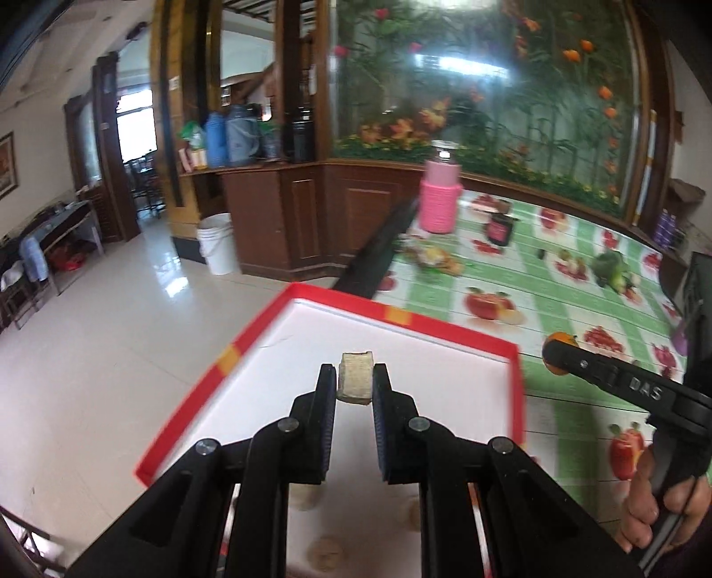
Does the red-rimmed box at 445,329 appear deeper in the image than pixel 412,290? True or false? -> False
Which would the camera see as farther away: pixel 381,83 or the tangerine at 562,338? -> Pixel 381,83, I'd say.
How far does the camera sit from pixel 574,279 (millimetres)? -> Estimated at 408 millimetres.
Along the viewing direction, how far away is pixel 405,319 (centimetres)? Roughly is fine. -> The depth is 28 centimetres.
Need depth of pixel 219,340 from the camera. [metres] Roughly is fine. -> Roughly 1.30 metres.
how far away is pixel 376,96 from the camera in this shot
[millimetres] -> It's roughly 1111 millimetres from the lens.
